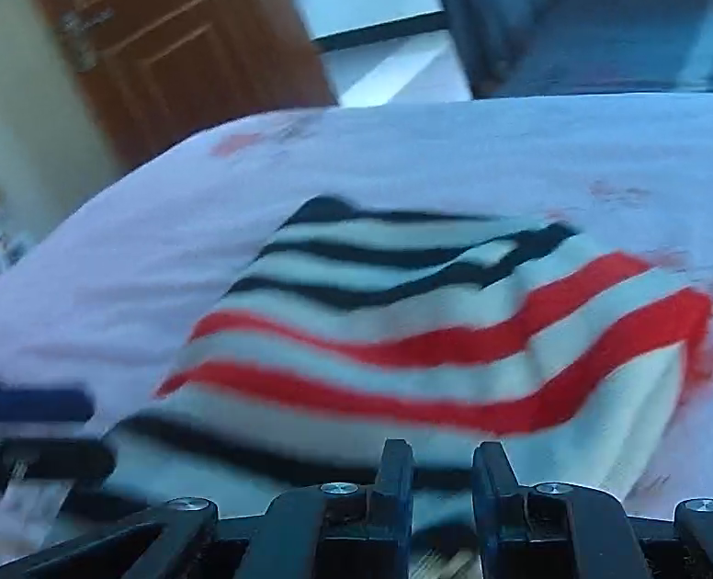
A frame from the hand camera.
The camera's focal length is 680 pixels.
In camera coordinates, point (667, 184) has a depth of 0.285 metres.
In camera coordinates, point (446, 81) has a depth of 2.682 metres.
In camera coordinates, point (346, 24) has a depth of 3.588 metres.
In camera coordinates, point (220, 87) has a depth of 2.186 metres.
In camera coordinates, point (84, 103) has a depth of 1.942 metres.
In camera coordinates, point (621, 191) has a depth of 0.291 metres.
